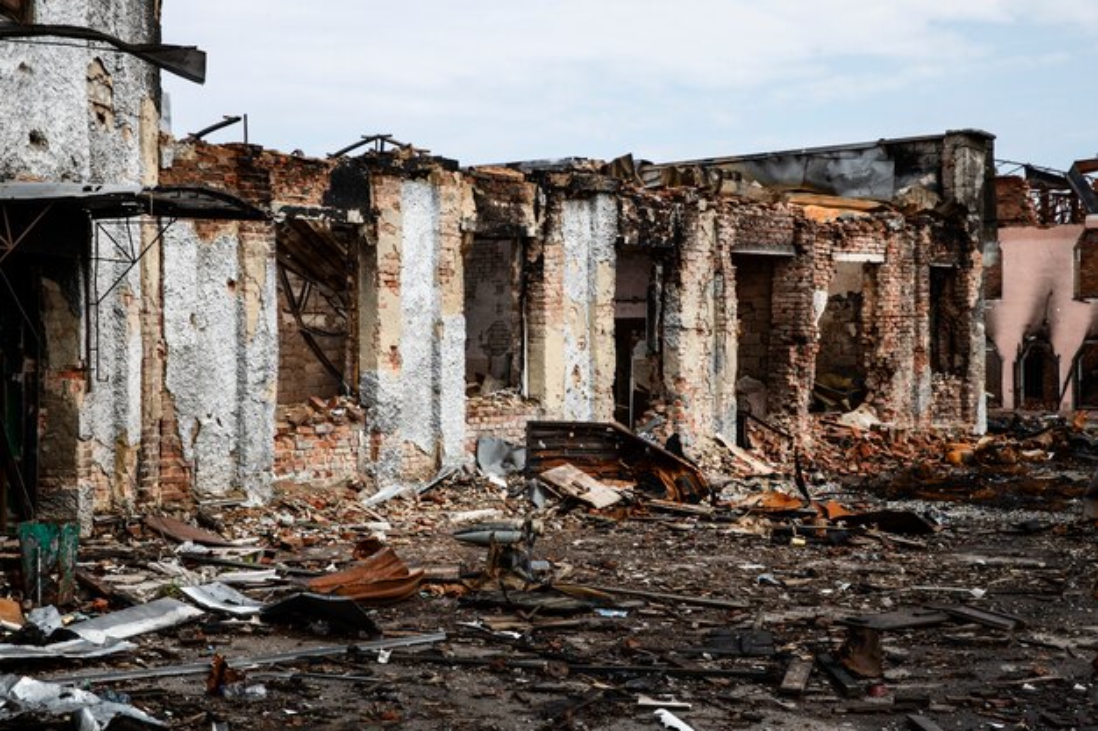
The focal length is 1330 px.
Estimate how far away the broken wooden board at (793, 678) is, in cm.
749.2
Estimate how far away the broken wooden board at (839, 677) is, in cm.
754.9
